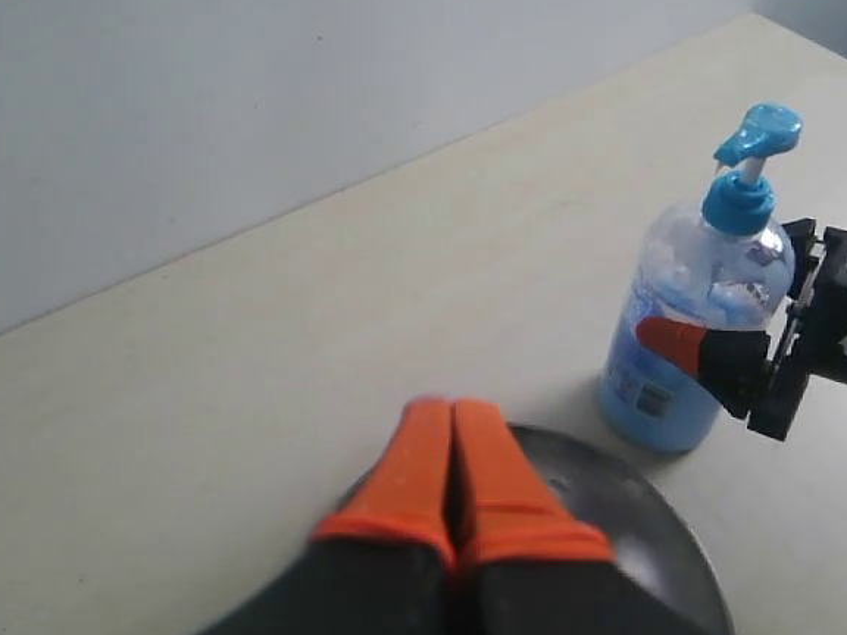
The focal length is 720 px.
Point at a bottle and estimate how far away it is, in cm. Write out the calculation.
Position in the image: (715, 263)
Edges: (645, 239), (774, 310)
Span in pixels = sqrt((774 - 645)^2 + (310 - 239)^2) = 147 px
Physical span: about 8.2 cm
Depth = focal length * physical span / span in pixels = 720 * 8.2 / 147 = 40.2 cm
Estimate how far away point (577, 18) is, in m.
0.749
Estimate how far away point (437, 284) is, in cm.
63.2
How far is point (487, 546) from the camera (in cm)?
7.7
